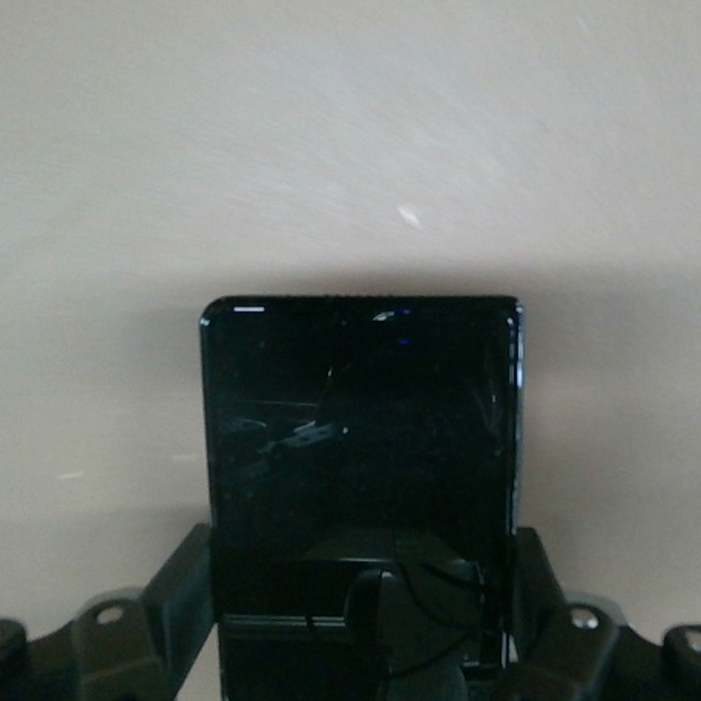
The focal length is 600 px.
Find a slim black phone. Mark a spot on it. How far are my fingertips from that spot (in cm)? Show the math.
Where the fingertips would meet: at (369, 551), depth ≈ 16.4 cm
Slim black phone: at (362, 416), depth ≈ 13.4 cm
Ahead = object depth - fingertip depth = 13.4 - 16.4 = -3.0 cm
Right of the fingertips ≈ 0.0 cm
Down from the fingertips ≈ -4.1 cm
Straight-line distance = √(ahead² + right² + down²) = √((-3.0)² + 0.0² + (-4.1)²) = 5.1 cm
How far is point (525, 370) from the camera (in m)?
0.165
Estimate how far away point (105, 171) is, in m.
0.157
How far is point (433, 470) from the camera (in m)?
0.136
